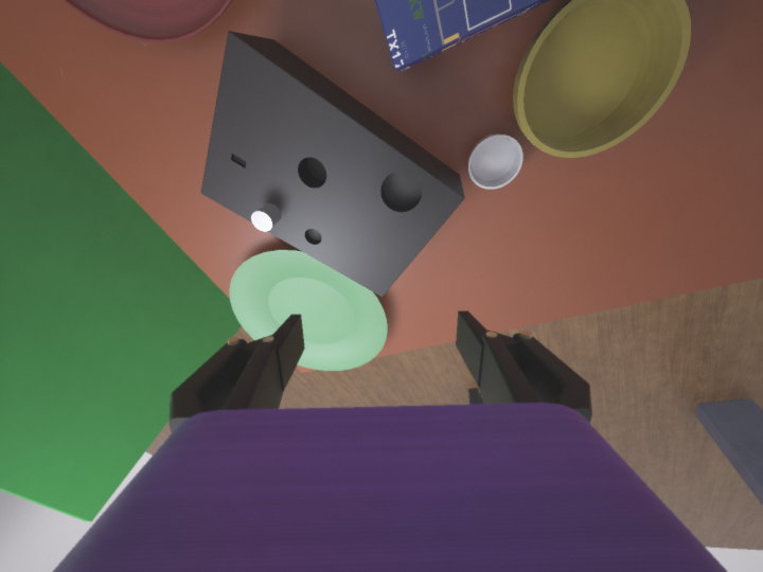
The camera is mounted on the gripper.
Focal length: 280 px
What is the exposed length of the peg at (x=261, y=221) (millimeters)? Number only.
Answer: 15
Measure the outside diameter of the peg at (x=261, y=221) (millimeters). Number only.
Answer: 15
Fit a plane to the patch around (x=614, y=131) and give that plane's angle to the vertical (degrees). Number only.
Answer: 4
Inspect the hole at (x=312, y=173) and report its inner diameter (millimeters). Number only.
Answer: 20
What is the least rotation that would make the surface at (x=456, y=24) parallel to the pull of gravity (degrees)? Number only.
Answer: 90
